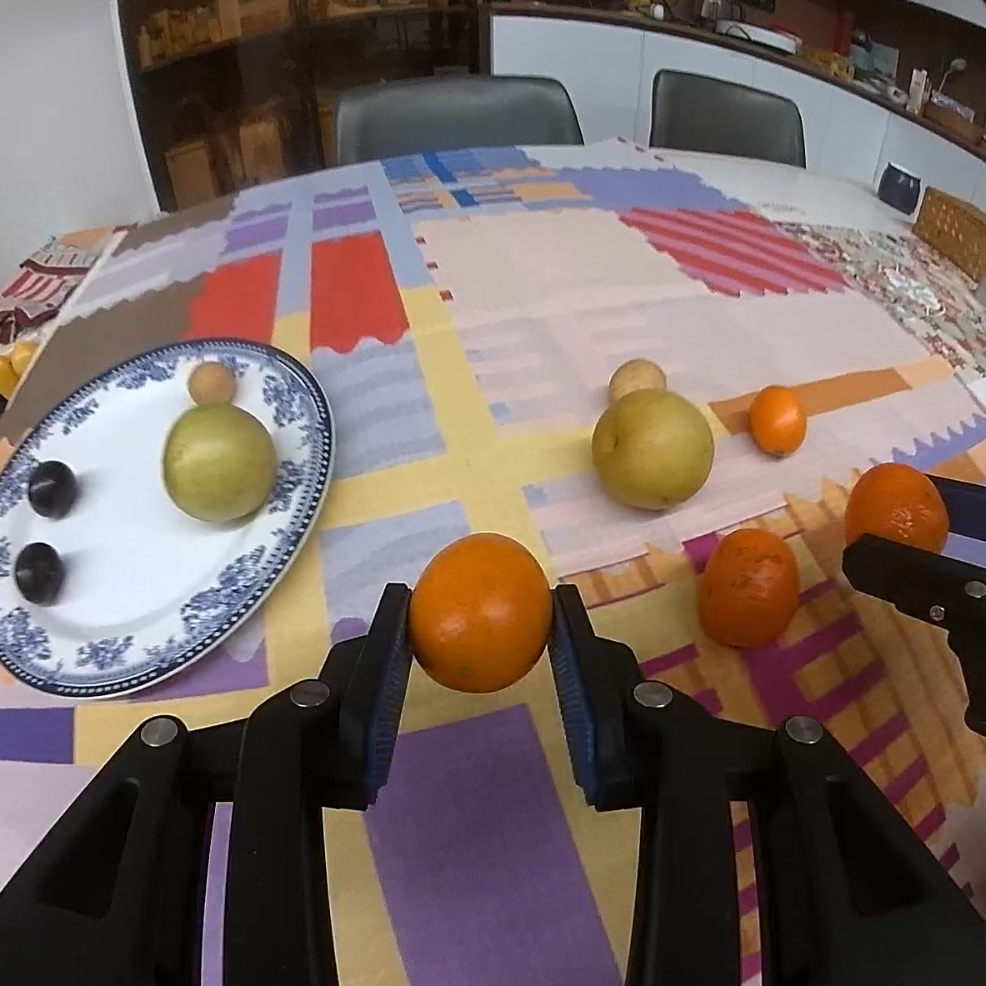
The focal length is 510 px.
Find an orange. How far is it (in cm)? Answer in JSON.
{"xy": [482, 612], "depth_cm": 9.5}
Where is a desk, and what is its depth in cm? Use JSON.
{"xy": [570, 295], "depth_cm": 32.2}
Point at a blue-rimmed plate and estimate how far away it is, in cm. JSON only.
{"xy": [312, 437], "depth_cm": 22.2}
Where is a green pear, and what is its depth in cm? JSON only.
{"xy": [220, 462], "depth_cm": 17.5}
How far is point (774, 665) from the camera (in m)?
0.159
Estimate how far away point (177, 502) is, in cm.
17.5
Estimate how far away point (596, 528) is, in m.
0.203
